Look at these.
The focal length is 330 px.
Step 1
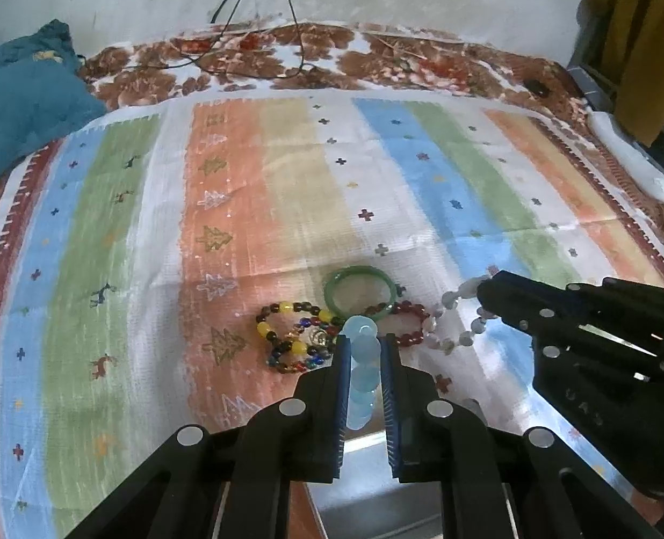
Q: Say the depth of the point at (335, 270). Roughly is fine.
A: Approx. 365 millimeters
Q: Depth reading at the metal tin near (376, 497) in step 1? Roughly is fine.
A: Approx. 226 millimeters
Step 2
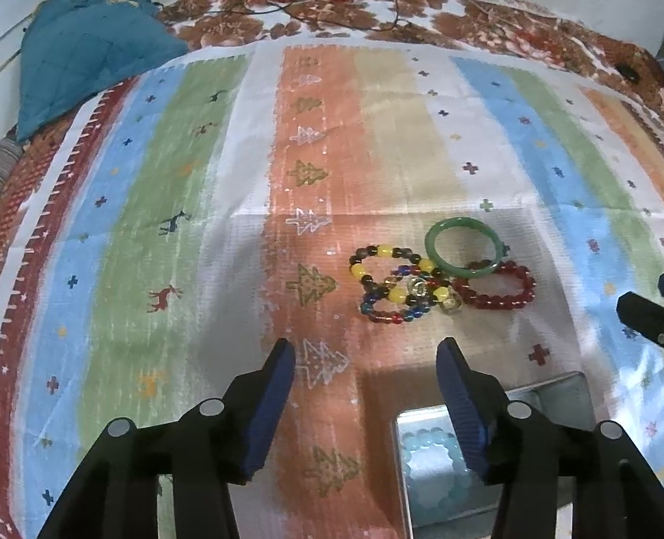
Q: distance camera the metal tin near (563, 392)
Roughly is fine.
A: Approx. 186 millimeters
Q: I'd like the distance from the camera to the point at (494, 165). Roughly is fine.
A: Approx. 358 millimeters
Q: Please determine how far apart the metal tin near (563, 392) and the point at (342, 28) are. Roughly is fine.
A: Approx. 720 millimeters
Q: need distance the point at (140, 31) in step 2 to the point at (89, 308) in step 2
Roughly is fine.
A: Approx. 573 millimeters
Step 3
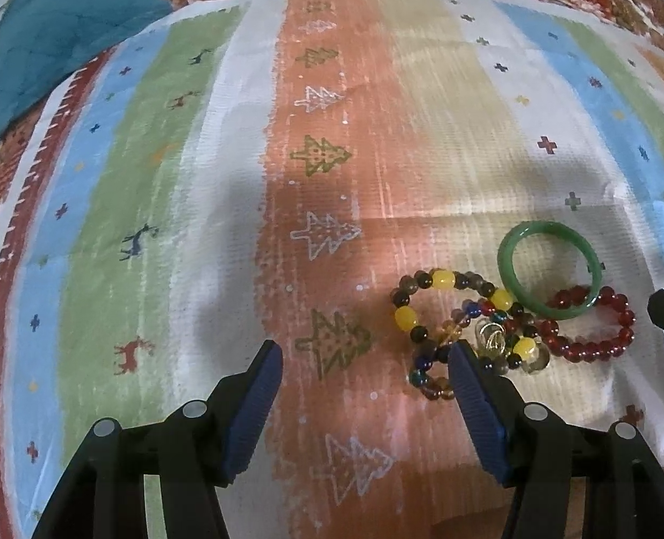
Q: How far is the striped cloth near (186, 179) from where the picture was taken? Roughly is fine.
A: Approx. 234 millimeters
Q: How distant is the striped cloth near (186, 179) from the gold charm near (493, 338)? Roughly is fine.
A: Approx. 243 millimeters
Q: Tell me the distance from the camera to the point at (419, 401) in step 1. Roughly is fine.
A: Approx. 81 millimeters
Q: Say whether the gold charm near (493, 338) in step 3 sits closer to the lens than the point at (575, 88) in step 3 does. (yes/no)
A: Yes
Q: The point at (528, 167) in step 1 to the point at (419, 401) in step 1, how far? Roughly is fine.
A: Approx. 659 millimeters
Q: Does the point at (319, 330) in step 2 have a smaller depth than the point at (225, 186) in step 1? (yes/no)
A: Yes
